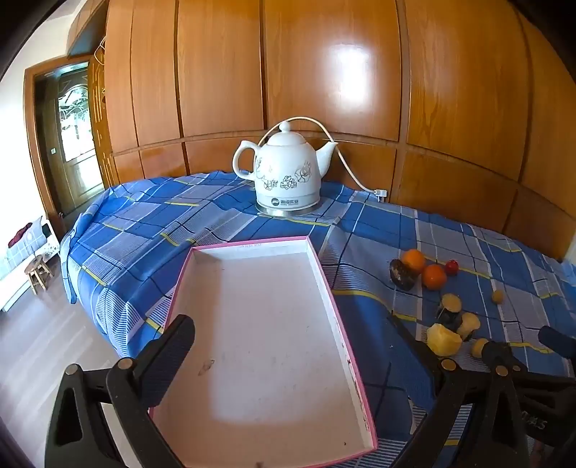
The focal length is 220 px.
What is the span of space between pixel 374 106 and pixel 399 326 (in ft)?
1.787

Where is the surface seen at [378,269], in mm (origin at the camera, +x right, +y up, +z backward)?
(141, -28, -318)

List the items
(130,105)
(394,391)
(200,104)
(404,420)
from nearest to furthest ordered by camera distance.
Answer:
(404,420) < (394,391) < (200,104) < (130,105)

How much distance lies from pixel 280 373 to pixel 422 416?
0.507 feet

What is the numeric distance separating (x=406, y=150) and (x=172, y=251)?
0.574m

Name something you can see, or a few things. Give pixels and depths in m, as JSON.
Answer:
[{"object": "white kettle", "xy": [286, 173], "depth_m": 0.417}, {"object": "shallow pink-edged tray", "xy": [266, 324], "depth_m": 0.244}]

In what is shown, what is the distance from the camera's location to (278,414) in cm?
16.0

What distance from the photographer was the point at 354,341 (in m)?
0.217

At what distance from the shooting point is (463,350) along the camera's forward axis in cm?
19.0

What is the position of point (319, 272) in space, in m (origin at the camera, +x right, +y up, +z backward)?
(0.042, -0.027, -0.280)

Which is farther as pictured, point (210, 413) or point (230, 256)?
point (230, 256)

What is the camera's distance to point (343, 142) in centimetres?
52.1

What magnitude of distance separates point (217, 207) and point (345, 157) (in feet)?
1.172

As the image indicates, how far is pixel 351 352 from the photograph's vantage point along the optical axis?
0.596 feet

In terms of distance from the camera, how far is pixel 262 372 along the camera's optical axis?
19.6cm

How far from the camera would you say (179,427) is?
13.9 cm

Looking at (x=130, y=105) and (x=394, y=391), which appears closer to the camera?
(x=394, y=391)

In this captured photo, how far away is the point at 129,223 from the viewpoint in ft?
1.631
